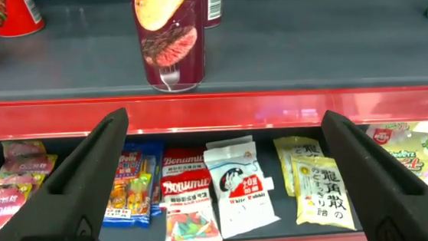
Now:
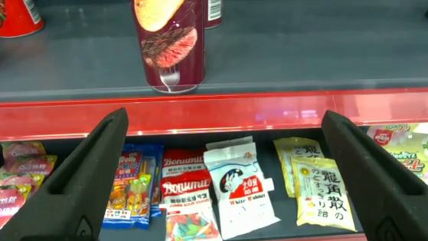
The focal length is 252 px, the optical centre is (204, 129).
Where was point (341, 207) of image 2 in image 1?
[340, 206]
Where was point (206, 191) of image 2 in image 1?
[206, 190]
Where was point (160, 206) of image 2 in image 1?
[160, 205]
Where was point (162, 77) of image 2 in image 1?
[162, 75]
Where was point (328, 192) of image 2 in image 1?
[327, 191]
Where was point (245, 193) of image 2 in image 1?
[245, 192]
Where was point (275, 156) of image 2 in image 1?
[275, 156]
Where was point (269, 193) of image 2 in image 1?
[269, 192]
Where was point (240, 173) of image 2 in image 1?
[240, 172]
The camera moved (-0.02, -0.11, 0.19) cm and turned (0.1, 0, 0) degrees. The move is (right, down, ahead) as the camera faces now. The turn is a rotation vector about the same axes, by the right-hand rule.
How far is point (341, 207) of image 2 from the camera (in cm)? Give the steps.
In image 1: (340, 206)
Lens distortion: small
With the camera's turn undone = (340, 206) rotated by (-0.1, 0, 0) degrees = (340, 206)
Parallax in x = 340 - 341 = -1 px, too small to triangulate
Estimated depth ≈ 59.7 cm
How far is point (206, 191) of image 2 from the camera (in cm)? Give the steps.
In image 1: (206, 190)
Lens distortion: small
With the camera's turn undone = (206, 190) rotated by (-0.1, 0, 0) degrees = (206, 190)
Parallax in y = 190 - 191 = -1 px, too small to triangulate
Estimated depth ≈ 60.3 cm
